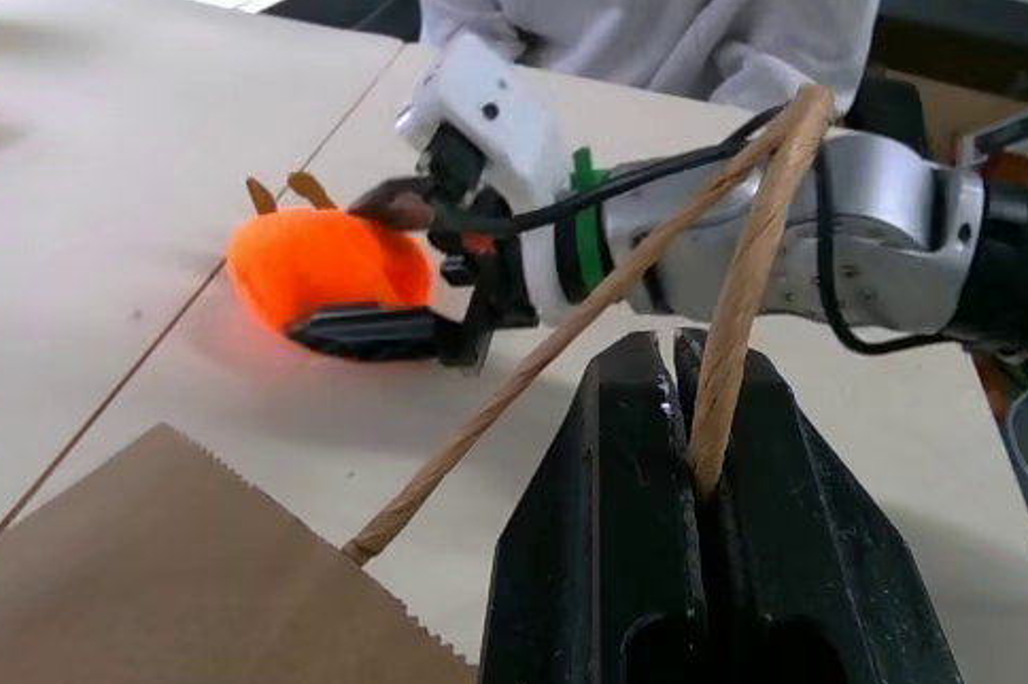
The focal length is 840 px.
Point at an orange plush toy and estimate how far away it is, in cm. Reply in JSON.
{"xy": [315, 264], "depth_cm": 35.0}
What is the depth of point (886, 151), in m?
0.276
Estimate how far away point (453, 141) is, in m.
0.290
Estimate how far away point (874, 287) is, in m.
0.281
